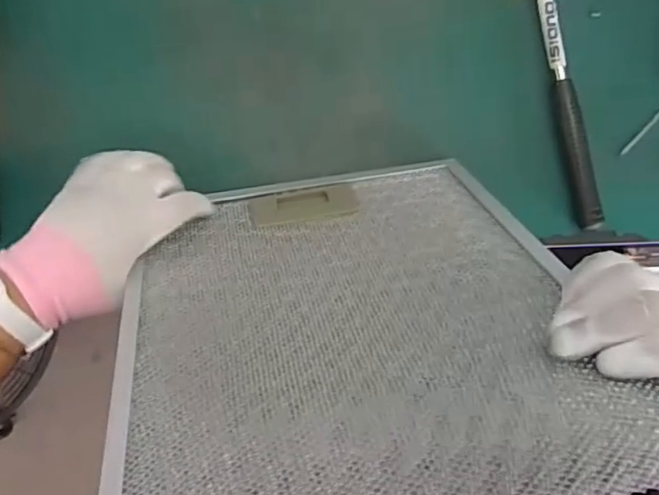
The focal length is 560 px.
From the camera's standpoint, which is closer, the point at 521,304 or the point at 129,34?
the point at 521,304

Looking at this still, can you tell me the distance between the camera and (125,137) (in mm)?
524

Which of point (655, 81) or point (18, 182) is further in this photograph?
point (655, 81)

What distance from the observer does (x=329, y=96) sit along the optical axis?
0.560 metres

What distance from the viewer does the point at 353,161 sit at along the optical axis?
568mm

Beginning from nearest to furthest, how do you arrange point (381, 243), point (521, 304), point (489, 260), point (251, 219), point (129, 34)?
1. point (521, 304)
2. point (489, 260)
3. point (381, 243)
4. point (251, 219)
5. point (129, 34)

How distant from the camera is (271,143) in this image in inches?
22.40

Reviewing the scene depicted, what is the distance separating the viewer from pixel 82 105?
50.0 cm

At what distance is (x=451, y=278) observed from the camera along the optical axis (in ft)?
1.211

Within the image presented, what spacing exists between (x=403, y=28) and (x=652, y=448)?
1.361 feet

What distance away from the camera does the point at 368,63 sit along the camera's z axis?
54.7 centimetres

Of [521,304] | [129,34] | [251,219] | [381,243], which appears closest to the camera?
[521,304]

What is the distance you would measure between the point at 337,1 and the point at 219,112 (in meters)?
0.150

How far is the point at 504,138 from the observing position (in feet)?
1.739

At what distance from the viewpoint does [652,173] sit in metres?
0.543

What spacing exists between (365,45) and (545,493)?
431 millimetres

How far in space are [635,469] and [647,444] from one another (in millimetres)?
16

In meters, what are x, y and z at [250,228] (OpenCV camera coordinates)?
(-0.063, -0.014, 0.448)

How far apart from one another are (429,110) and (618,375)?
1.093ft

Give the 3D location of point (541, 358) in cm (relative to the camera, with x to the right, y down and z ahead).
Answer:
(11.3, 6.0, 29.9)

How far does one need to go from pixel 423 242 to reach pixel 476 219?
47mm

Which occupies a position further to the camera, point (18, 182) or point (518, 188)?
point (518, 188)

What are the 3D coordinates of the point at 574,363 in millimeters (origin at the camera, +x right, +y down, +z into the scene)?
(127, 61, 292)
